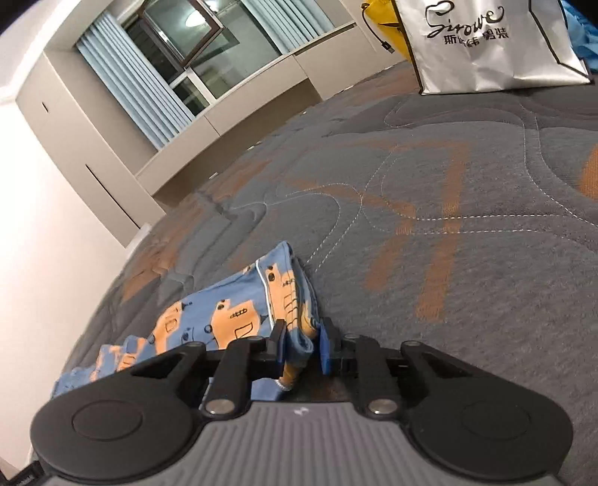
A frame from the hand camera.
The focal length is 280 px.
Find how much deeper the spot at pixel x=327, y=165 is than the spot at pixel x=403, y=270 in this image. Use cm. 24.3
Find how much deeper the spot at pixel x=304, y=82 is than the spot at pixel x=310, y=188 in this image. Use cm. 119.7
Find how much deeper the spot at pixel x=444, y=134 is than the spot at pixel x=360, y=297 in this image. Use cm. 9.6
How far does the spot at pixel x=214, y=110 lie from the point of view of this shot, in cm? 151.3
